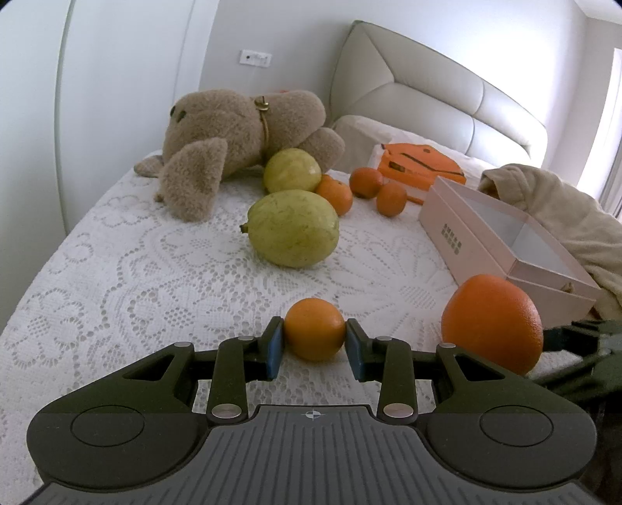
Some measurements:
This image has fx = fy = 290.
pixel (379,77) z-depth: 1.294 meters
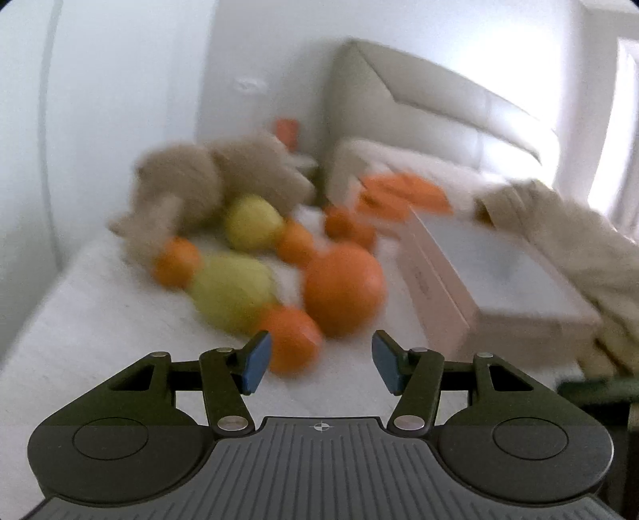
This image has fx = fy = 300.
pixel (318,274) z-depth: 0.221 meters
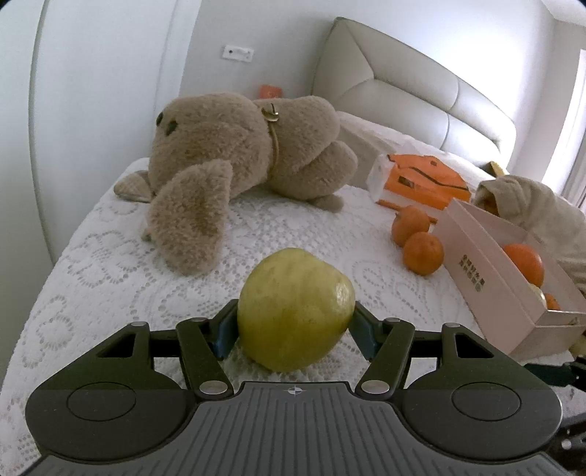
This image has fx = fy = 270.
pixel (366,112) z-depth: 1.352 meters
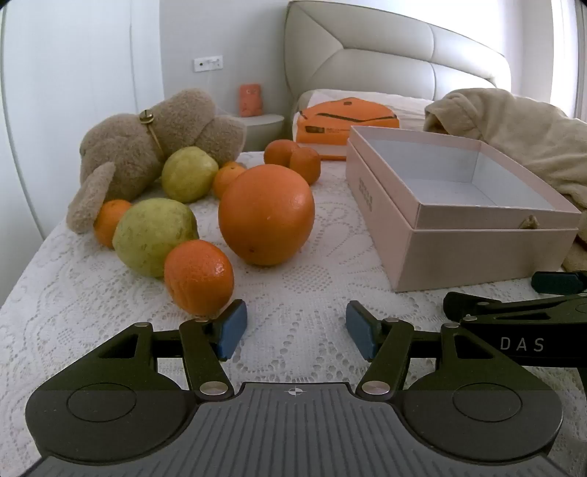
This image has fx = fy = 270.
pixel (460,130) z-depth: 0.334 meters
